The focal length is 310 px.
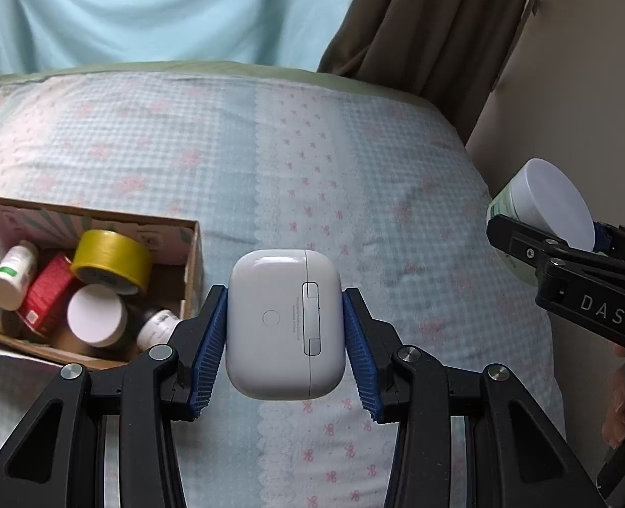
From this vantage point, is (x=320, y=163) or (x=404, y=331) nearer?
(x=404, y=331)

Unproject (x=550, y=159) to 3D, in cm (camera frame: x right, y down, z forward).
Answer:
(58.3, -20.2, 56.3)

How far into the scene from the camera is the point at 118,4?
0.548 meters

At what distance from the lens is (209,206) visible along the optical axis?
421 mm

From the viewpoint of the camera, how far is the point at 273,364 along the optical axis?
3.94 inches

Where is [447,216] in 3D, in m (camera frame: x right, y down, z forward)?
(0.245, -0.062, 0.521)

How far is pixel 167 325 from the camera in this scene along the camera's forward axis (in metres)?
0.283

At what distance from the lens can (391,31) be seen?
0.585 metres

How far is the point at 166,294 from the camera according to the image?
34.5 cm

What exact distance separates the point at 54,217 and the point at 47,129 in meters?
0.329

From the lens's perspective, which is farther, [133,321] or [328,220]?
[328,220]

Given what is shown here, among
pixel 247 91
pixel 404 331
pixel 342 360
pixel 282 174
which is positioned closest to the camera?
pixel 342 360

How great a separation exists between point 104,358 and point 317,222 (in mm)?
339

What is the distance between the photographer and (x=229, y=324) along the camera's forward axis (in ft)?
0.346

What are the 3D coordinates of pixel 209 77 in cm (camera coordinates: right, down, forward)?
(-22.0, -38.0, 57.0)

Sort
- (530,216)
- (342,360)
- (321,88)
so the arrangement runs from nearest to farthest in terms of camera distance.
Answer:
(342,360), (530,216), (321,88)

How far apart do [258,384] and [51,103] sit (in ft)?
2.449

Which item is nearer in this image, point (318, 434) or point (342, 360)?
point (342, 360)

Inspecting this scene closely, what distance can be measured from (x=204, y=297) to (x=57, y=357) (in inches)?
7.77

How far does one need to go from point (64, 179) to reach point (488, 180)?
3.298ft

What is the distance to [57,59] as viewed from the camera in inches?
24.59

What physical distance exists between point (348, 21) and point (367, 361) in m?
0.790

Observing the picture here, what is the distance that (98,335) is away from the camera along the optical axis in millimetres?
253
